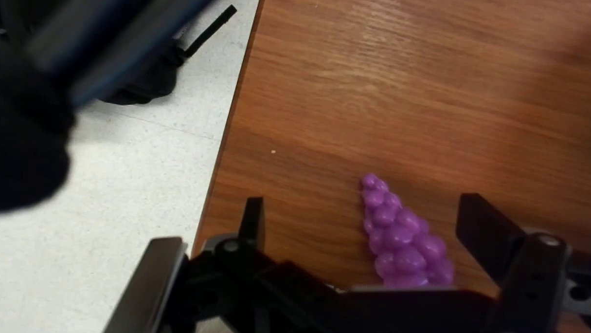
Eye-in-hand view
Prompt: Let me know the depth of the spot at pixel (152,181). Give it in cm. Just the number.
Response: 103.3

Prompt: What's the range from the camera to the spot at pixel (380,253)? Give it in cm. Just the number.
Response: 20.5

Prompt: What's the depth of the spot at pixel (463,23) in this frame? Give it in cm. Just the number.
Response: 22.2

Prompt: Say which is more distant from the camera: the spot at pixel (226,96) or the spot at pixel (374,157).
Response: spot at pixel (226,96)

